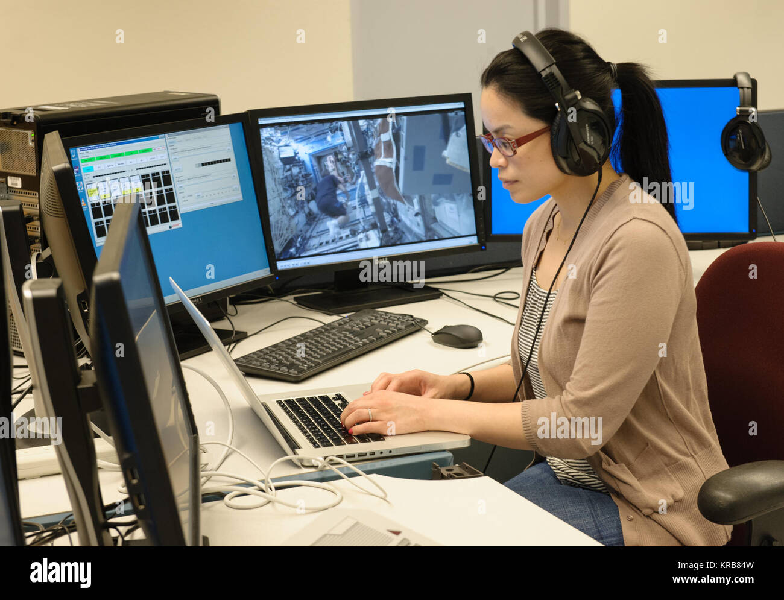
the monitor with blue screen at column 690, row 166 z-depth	2.34 m.
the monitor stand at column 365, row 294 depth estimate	2.31 m.
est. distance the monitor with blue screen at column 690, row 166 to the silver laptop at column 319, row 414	1.07 m.
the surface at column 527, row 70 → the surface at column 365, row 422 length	0.56 m.
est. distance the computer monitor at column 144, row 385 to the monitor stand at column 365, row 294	1.22 m.
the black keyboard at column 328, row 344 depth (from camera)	1.97 m.
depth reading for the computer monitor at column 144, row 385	1.11 m.
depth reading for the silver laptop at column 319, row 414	1.68 m.
